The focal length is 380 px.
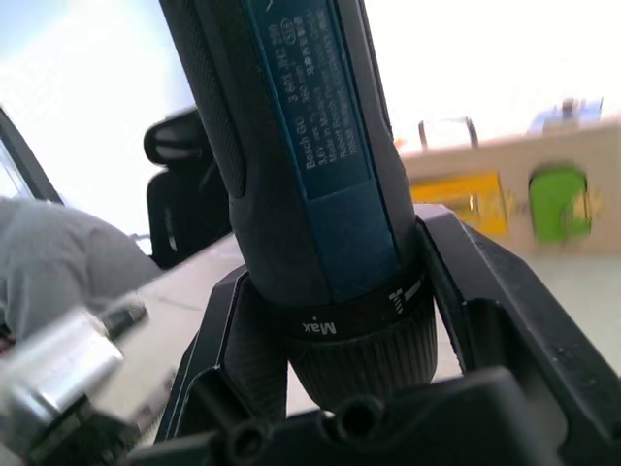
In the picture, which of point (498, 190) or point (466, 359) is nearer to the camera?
point (466, 359)

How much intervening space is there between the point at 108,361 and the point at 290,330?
0.127 meters

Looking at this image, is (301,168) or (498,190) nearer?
(301,168)

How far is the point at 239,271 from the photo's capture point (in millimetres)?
85

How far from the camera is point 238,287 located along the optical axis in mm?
78

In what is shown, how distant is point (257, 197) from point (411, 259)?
0.031 meters

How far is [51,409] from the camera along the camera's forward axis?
0.141 meters

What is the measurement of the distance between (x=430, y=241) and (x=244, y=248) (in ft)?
0.115

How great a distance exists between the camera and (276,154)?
0.061 m

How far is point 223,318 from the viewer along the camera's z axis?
70 millimetres

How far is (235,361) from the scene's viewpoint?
6.4cm

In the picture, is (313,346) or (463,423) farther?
(313,346)

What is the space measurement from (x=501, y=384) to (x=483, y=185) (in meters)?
0.382

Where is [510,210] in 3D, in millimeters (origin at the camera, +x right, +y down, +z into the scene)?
(204, -20, 386)

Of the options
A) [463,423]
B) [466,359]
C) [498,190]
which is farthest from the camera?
[498,190]

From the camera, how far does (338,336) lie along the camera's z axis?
7.2 cm

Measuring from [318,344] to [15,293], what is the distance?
0.961 m

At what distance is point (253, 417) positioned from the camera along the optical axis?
65 millimetres

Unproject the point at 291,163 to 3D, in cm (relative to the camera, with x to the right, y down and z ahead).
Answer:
(-0.3, -1.1, 6.1)

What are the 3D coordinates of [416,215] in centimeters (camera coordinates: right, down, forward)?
(2.2, -0.3, 7.9)

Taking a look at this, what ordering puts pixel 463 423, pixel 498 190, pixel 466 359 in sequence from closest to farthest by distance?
1. pixel 463 423
2. pixel 466 359
3. pixel 498 190

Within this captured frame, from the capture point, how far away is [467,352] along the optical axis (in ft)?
0.199

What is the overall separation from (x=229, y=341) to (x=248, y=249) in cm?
1.7
